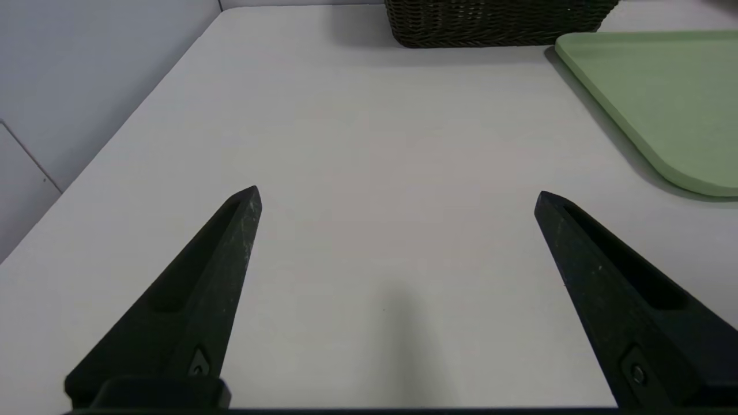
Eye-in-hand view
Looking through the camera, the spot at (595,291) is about 0.090 m away.
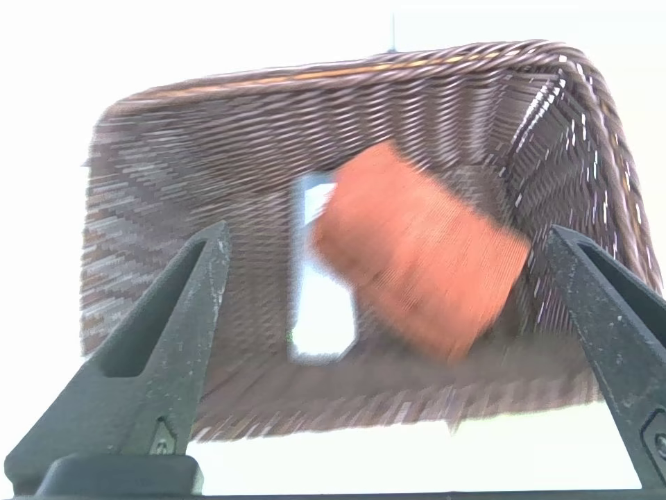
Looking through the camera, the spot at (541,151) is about 0.284 m away.
